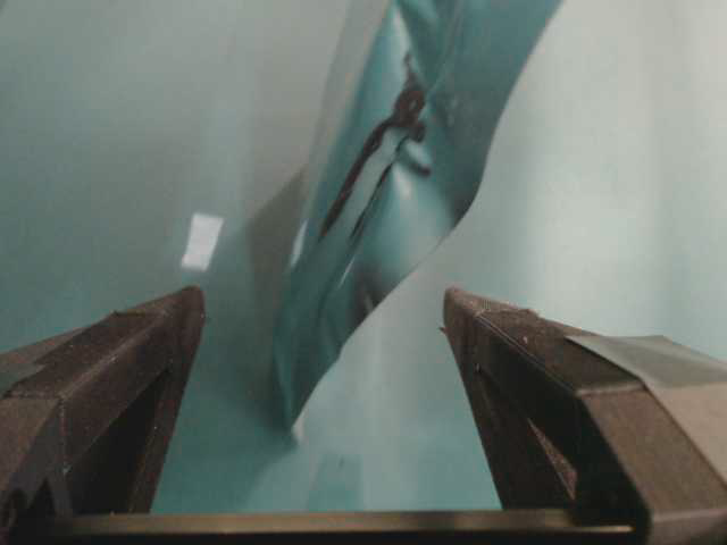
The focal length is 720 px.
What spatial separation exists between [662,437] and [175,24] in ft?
0.486

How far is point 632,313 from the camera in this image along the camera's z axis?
189 millimetres

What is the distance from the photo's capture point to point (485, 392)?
131 mm

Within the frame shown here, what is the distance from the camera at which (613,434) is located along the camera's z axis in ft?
0.240

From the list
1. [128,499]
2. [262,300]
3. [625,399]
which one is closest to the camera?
[625,399]

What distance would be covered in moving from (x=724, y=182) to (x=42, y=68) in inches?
7.34

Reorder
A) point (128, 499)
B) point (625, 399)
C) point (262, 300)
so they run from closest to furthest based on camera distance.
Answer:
point (625, 399)
point (128, 499)
point (262, 300)

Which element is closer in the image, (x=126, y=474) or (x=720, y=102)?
(x=126, y=474)

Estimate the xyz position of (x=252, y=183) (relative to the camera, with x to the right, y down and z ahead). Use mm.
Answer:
(-23, -20, 173)

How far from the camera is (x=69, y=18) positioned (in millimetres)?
168

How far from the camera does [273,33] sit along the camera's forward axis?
0.185m

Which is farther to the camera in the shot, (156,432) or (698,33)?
(698,33)

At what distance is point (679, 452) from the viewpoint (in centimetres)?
7.1

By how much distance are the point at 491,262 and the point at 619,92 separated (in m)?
0.072

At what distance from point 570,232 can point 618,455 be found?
129 mm

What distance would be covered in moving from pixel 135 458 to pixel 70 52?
9.9cm

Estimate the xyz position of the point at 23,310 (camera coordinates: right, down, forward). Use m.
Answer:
(-0.068, 0.009, 0.150)

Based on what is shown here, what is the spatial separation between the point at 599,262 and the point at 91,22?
14.0 cm

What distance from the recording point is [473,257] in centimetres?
18.5

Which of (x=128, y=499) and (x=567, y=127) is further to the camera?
(x=567, y=127)

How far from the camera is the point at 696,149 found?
0.211 metres

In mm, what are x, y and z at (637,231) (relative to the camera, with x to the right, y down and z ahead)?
(78, -10, 196)

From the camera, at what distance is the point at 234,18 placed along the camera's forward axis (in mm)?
182
